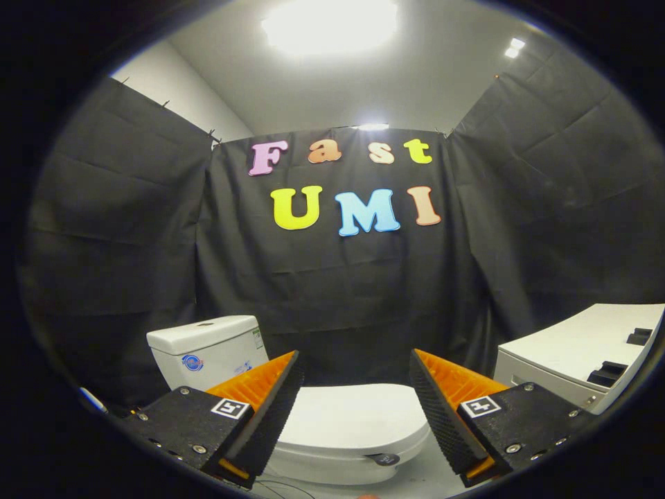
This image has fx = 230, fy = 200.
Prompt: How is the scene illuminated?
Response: The scene is illuminated by bright artificial lights on the ceiling.

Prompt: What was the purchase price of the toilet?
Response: The photo cannot show its price.

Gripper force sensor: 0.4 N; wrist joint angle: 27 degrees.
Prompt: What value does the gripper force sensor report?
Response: It reports 0.4 N.

Prompt: Pick the farther one: the point at (x=199, y=288) or the point at (x=308, y=132).
Response: point at (x=308, y=132)

Prompt: Taking depth into account, what's the distance between the point at (x=348, y=317) and the white tank at pixel (x=209, y=350)? (Unit: m) Number only.
Response: 0.91

Prompt: What's the camera's distance to the white tank at pixel (x=209, y=350)? (Unit: m) Number only.
Response: 0.43

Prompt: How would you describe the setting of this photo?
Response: It is an indoor space enclosed by black fabric hangings, with a white toilet in it.

